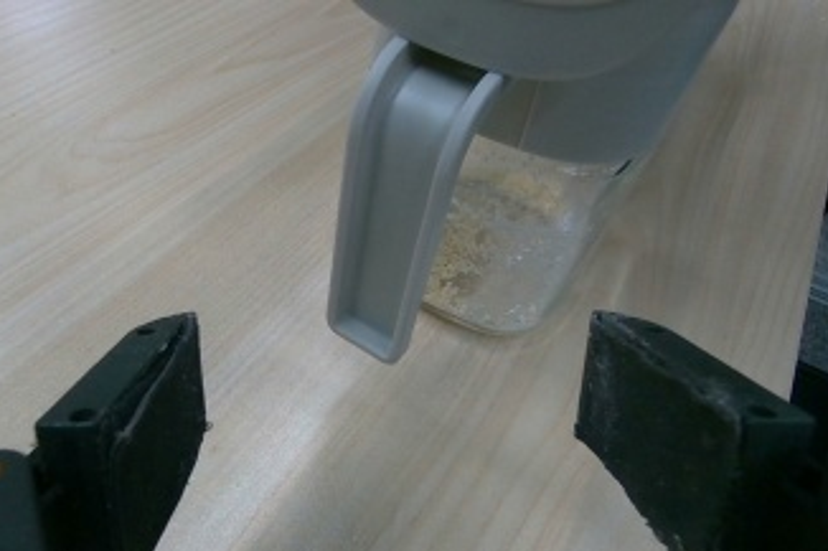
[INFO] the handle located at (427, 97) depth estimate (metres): 0.100
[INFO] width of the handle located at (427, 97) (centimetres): 2.1
